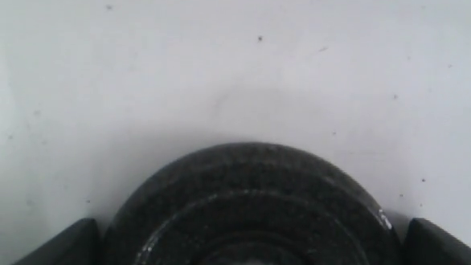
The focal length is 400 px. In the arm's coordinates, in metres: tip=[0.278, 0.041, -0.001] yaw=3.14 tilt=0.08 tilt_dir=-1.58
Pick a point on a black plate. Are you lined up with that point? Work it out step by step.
Black plate: at (250, 207)
Where the gripper would land: (253, 244)
Offset right in the image: about -0.001 m
Offset up in the image: about 0.018 m
Image right, in the arm's axes = (cos(yaw), sin(yaw)) = (cos(3.14), sin(3.14)) = (-1.000, 0.002)
Image up, in the arm's axes = (-sin(yaw), cos(yaw)) = (-0.002, -1.000)
Move = offset right * image right + offset up * image up = -0.001 * (-1.000, 0.002) + 0.018 * (-0.002, -1.000) = (0.001, -0.018) m
New position = tip + move = (0.278, 0.041) + (0.001, -0.018) = (0.279, 0.023) m
Distance to move = sqrt(0.001^2 + (-0.018)^2) = 0.018 m
Lined up (within 0.02 m)? 0.018 < 0.02, so yes
